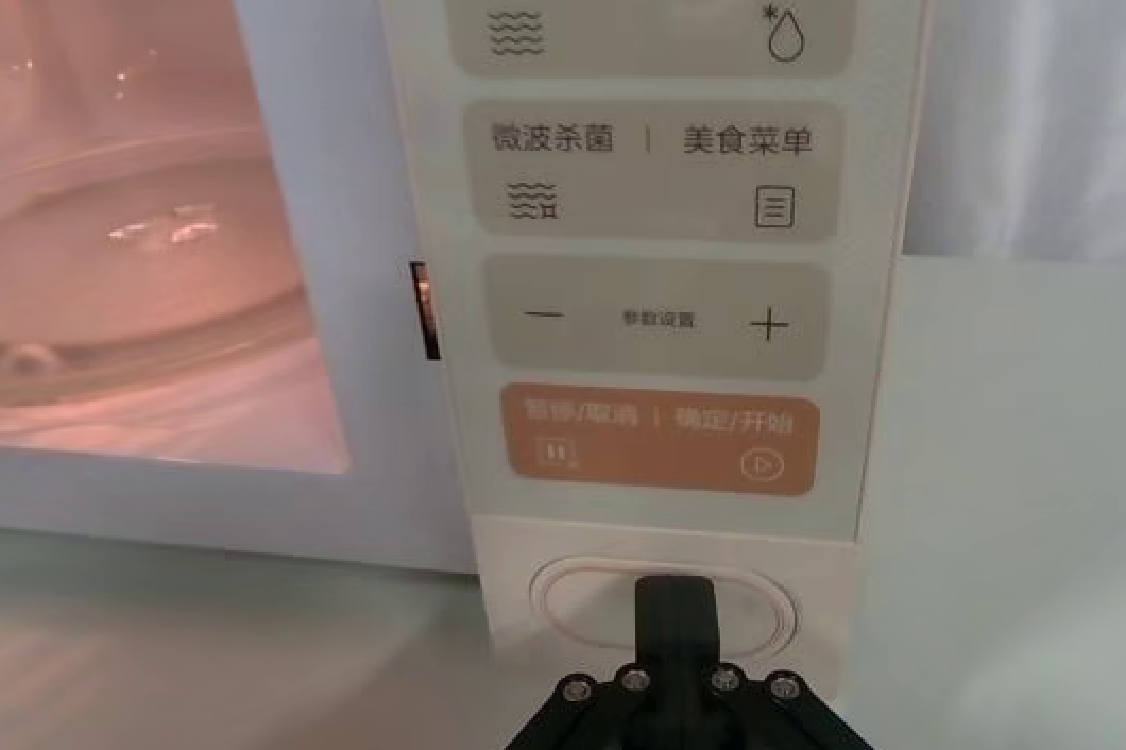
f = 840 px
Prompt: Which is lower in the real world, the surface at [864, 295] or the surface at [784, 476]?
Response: It's the surface at [784, 476].

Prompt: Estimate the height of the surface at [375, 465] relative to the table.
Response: It's 0.055 m up.

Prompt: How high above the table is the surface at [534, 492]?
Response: It's 0.073 m up.

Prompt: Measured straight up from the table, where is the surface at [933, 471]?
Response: Its height is 0.000 m.

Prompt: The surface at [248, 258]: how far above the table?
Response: It's 0.048 m up.

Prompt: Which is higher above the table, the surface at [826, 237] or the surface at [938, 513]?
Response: It's the surface at [826, 237].

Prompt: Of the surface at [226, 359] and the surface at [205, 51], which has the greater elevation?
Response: The surface at [205, 51] is higher.

